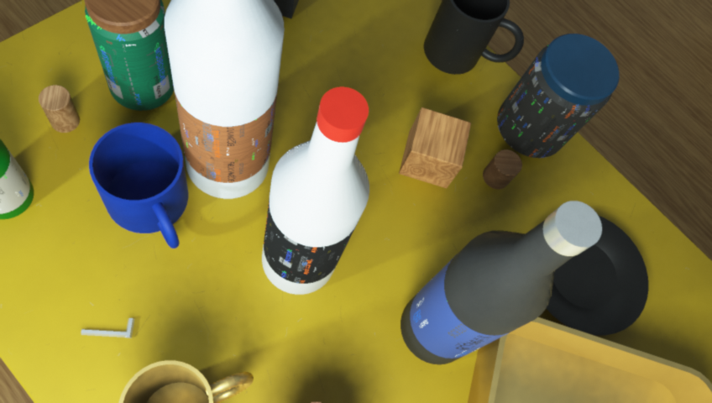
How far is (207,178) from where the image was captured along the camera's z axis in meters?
0.636

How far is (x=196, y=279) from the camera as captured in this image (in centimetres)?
63.7

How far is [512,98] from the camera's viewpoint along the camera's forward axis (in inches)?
28.51

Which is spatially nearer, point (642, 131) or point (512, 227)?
point (512, 227)

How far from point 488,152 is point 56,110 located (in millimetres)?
467

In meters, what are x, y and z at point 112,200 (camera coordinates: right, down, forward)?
(-0.218, -0.001, 0.576)

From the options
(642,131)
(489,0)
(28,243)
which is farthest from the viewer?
(642,131)

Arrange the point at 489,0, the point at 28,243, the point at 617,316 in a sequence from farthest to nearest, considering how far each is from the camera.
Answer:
the point at 489,0
the point at 617,316
the point at 28,243

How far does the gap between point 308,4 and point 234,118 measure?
0.321m

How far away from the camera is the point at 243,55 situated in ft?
1.510

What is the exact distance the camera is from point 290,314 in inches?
25.20

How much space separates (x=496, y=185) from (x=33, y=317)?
1.622 ft

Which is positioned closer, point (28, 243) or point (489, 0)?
point (28, 243)

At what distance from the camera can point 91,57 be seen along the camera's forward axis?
0.712 meters

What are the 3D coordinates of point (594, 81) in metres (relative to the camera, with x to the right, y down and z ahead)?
(0.242, -0.121, 0.652)

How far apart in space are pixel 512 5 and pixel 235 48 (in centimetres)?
149.7

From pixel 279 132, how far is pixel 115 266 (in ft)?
0.734

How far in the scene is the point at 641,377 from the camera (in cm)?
67.5

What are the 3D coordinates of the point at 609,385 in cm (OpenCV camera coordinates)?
(26.2, 19.1, 66.6)

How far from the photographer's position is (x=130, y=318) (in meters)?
0.607

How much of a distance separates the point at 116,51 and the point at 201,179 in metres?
0.144

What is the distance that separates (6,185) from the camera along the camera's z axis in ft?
1.901

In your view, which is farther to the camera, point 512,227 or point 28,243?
point 512,227
